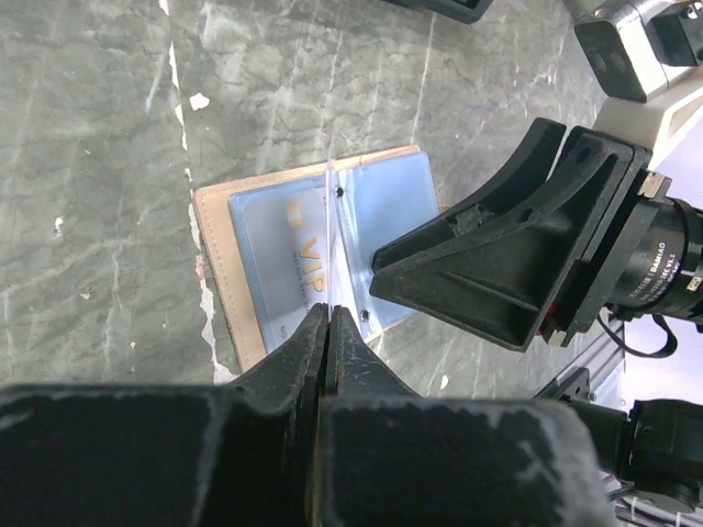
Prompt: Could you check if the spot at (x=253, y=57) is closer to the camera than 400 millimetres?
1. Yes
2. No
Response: 1. Yes

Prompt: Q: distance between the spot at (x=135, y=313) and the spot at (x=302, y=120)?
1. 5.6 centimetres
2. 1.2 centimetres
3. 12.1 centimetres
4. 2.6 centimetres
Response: 3. 12.1 centimetres

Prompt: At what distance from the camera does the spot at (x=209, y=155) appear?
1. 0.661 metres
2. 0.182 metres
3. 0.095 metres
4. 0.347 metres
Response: 2. 0.182 metres

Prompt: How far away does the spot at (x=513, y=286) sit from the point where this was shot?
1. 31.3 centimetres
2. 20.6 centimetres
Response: 2. 20.6 centimetres

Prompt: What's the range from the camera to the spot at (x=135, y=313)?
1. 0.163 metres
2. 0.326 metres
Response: 1. 0.163 metres

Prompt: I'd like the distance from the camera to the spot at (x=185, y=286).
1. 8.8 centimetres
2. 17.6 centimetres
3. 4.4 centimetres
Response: 2. 17.6 centimetres

